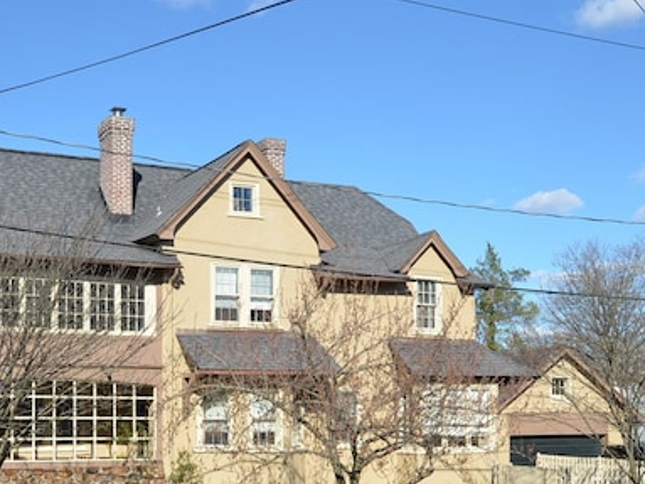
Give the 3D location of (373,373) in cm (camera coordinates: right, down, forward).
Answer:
(96, 250, 2165)

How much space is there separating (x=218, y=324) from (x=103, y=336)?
8186 millimetres

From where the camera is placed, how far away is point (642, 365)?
2387 centimetres

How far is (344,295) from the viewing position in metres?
28.9

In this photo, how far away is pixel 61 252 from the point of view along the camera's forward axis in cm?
2154

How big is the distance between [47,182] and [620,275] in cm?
1767

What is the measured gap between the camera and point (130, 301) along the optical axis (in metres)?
28.3

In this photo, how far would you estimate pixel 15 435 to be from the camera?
22360 mm

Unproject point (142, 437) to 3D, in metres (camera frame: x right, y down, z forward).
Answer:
(-4.51, 4.89, 28.26)

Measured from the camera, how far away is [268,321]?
98.6 ft

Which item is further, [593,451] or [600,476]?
[593,451]

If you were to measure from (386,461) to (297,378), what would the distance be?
966 centimetres

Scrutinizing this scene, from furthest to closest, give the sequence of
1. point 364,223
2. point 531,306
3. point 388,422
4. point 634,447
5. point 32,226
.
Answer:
point 531,306
point 364,223
point 32,226
point 634,447
point 388,422

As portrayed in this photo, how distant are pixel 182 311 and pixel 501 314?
1626 inches

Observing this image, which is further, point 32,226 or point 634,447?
point 32,226

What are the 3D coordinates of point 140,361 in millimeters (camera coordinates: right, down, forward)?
(-4546, 2989, 28240)

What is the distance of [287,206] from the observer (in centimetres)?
3053

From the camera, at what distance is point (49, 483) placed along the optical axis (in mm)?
26061

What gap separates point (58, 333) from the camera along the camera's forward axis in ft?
61.8

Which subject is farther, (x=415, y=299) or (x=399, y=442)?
(x=415, y=299)

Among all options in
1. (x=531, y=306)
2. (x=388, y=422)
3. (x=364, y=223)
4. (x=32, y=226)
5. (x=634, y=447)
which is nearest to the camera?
(x=388, y=422)

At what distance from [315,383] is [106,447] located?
10530mm

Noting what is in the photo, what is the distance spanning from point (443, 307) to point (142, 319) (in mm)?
9040
